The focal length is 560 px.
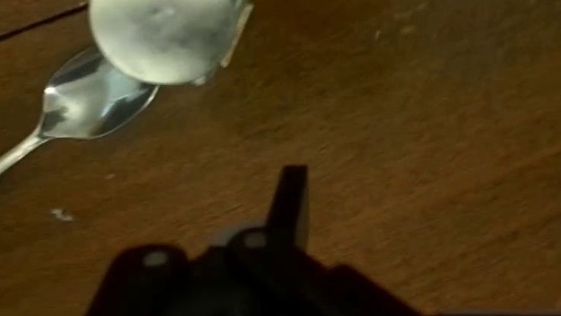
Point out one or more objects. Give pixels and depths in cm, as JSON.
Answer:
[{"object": "pale-lidded jar", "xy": [161, 14], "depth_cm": 17.6}]

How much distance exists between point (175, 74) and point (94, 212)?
0.148 metres

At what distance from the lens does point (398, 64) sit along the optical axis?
0.291m

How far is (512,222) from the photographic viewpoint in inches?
12.66

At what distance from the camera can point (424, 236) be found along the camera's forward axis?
0.321 meters

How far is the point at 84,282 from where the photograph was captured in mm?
316

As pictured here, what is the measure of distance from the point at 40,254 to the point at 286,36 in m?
0.170

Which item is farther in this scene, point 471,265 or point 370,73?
point 471,265

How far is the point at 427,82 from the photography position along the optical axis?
29.4 cm

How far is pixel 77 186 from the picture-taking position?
11.83 inches

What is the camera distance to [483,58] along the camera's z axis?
0.292m

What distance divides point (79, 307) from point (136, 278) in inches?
9.27

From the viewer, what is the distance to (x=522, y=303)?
0.338m

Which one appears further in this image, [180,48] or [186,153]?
[186,153]

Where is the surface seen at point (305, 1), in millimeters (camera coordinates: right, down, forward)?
(13, -79, 279)

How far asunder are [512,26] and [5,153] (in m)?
0.269

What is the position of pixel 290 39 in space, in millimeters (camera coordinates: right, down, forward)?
(6, -61, 284)
